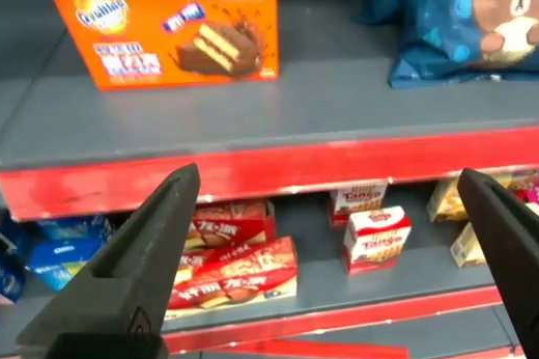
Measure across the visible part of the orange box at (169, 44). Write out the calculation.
Physical size ≈ 17.0 cm
Edge pixels: (76, 44), (278, 44)
Size in pixels = 278 − 76 = 202 px
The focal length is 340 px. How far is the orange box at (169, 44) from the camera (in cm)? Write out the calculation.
Distance from the camera = focal length × physical size / size in pixels = 340 × 17.0 / 202 = 28.6 cm
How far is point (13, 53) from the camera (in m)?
0.362
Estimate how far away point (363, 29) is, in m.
0.412
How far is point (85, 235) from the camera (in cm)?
52.2
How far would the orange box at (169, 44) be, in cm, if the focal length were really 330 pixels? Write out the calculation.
Distance from the camera = focal length × physical size / size in pixels = 330 × 17.0 / 202 = 27.8 cm
